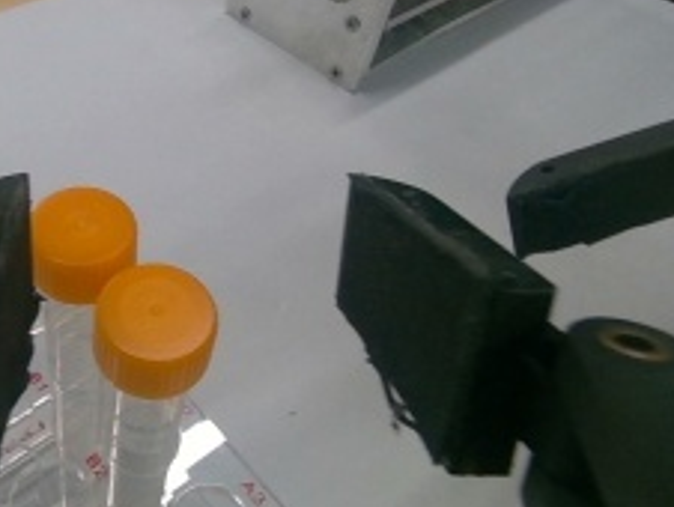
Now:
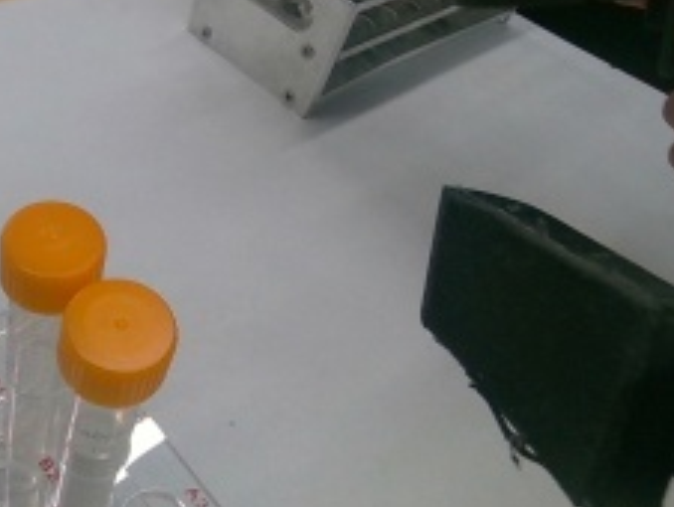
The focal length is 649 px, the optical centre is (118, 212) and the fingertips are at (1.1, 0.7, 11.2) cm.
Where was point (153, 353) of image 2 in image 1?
[192, 340]
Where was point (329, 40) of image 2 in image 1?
[375, 9]
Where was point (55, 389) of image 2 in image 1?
[100, 383]
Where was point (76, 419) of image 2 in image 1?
[120, 412]
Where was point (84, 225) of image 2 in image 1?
[113, 210]
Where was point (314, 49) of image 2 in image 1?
[359, 20]
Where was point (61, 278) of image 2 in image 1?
[91, 266]
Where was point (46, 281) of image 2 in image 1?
[76, 270]
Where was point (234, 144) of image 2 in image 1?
[279, 126]
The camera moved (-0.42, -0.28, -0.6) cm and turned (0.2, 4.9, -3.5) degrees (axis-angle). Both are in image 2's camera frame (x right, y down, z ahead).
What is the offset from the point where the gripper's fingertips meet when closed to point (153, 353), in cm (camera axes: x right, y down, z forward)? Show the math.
Match in image 1: (192, 340)
Lens distortion: small
With the camera's turn undone = (192, 340) rotated by (-0.2, -4.9, 3.5) degrees = (128, 344)
Disparity in x = 128 - 153 = -25 px
Pixels from centre = 128 - 118 = 10 px
Depth = (focal length * move right - pixels from centre * move ahead) / disparity = (649 * (-0.42) - 10 * (-0.6)) / (-25) = (-272.58 - (-6)) / (-25) = -266.58 / (-25) = 10.7 cm
Right of the camera = (x - centre x) * depth / focal length = (153 - 118) * 10.7 / 649 = 0.6 cm
Down from the camera = (y - centre y) * depth / focal length = (353 - 212) * 10.7 / 649 = 2.3 cm
Offset = (right, down, depth) - fingertips = (0.6, 2.3, 10.7) - (1.1, 0.7, 11.2) = (-0.5, 1.6, -0.5) cm
Is that point where the fingertips would close? maybe
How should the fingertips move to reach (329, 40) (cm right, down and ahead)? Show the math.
Match in image 1: (375, 9)
Lens distortion: small
With the camera's turn undone = (375, 9) rotated by (-0.2, -4.9, 3.5) degrees = (324, 31)
Disparity in y = 31 - 40 = -9 px, too small to triangulate
Depth by eye ~ 33.5 cm
Right of the camera ~ 11.0 cm
Down from the camera ~ -9.0 cm
Offset = (right, down, depth) - fingertips = (11.0, -9.0, 33.5) - (1.1, 0.7, 11.2) = (9.9, -9.7, 22.3) cm
Is that point where the fingertips would close? no
